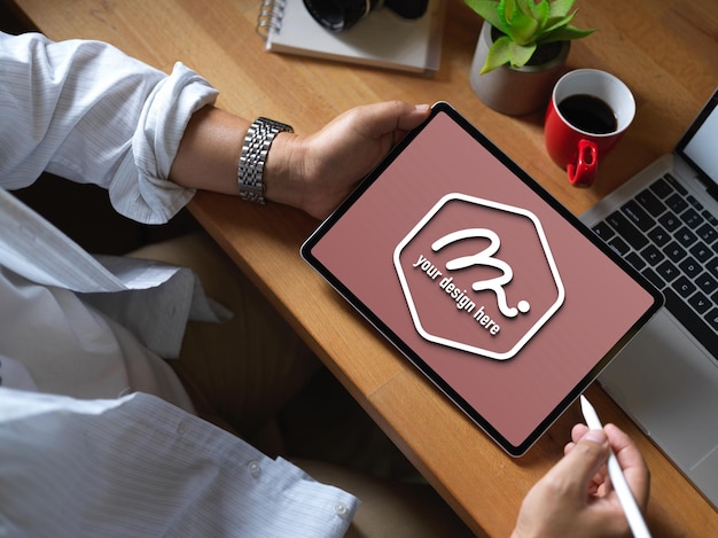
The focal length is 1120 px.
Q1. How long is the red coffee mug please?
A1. ~10.2 centimeters

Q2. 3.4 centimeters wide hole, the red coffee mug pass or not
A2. no

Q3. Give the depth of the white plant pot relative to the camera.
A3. ~101.1 centimeters

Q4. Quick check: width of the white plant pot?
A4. ~8.4 centimeters

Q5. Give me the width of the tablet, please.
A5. ~18.5 centimeters

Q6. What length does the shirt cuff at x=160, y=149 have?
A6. ~14.3 centimeters

